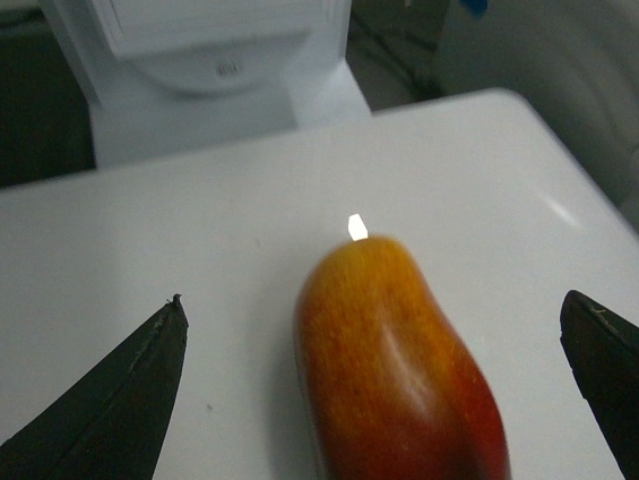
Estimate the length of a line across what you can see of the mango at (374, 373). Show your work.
True span ≈ 5.5 cm
Opposite edges: (307, 391), (467, 349)
Apparent span = √((467 - 307)² + (391 - 349)²) = 165 px
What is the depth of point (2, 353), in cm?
18.8
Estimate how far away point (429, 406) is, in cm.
13.3
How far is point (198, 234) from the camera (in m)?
0.224
